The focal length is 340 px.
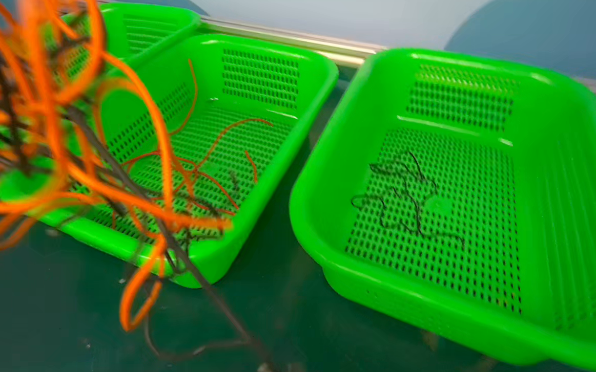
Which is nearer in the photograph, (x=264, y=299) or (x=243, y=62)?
(x=264, y=299)

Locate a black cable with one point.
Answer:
(208, 288)

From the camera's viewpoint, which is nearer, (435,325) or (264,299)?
(435,325)

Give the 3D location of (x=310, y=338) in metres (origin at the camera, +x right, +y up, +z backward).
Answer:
(0.010, -0.131, -0.316)

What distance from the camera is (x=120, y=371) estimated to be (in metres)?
0.286

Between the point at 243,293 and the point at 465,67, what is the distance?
39.9 centimetres

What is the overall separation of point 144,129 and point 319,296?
34.8 centimetres

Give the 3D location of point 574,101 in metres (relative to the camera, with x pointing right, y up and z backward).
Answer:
(0.320, 0.092, -0.427)

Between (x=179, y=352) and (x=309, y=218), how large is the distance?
16.3 cm

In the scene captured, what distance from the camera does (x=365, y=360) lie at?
1.000 feet

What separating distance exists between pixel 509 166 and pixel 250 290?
15.09 inches

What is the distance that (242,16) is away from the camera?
0.646 metres

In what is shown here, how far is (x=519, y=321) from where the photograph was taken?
0.240 metres

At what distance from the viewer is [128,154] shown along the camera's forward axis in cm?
47.5

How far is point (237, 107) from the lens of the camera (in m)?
0.578

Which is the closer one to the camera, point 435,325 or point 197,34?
point 435,325

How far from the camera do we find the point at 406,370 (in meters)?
0.301

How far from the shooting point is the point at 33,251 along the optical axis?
370 mm
